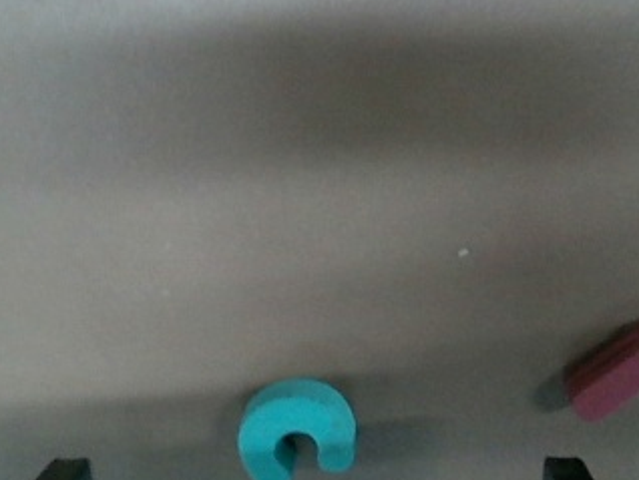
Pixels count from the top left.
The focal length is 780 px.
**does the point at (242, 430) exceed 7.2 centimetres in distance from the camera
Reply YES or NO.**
YES.

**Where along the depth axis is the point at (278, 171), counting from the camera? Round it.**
Somewhere near 15 centimetres.

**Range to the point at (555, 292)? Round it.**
Approximately 16 centimetres.

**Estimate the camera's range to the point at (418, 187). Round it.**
It's roughly 15 centimetres from the lens.

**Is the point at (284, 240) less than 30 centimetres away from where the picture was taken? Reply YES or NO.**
YES.

